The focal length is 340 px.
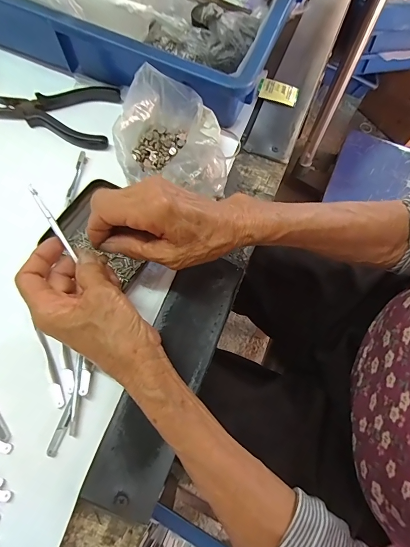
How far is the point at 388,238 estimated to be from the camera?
12.02 inches

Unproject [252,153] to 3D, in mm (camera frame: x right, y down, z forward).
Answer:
(53, -134, 389)

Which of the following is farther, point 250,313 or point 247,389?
point 250,313

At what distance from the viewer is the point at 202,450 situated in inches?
8.25

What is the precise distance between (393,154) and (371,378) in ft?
3.576

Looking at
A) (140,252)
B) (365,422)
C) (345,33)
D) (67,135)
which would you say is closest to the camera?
(140,252)

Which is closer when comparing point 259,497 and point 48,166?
point 259,497

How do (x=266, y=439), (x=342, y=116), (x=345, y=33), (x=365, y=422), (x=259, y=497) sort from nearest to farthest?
(x=259, y=497)
(x=365, y=422)
(x=266, y=439)
(x=345, y=33)
(x=342, y=116)

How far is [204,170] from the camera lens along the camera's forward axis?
0.346 m

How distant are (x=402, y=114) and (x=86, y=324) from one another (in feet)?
4.927

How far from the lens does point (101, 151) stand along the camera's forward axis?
379mm

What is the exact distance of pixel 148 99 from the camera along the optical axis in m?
0.342

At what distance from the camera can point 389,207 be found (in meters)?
0.309

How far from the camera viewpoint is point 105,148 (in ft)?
1.243

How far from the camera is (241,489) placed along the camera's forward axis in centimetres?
20.9

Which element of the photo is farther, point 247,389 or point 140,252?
point 247,389

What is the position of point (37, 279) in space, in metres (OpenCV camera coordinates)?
(-0.118, 0.004, 0.242)

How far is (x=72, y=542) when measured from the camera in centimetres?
23.0

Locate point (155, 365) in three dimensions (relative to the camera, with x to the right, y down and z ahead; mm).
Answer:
(-32, 60, 221)

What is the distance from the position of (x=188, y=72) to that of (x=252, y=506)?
1.189 feet

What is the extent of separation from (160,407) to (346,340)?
235mm

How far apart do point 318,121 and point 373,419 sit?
93.4 centimetres

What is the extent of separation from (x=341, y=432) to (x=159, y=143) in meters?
0.353
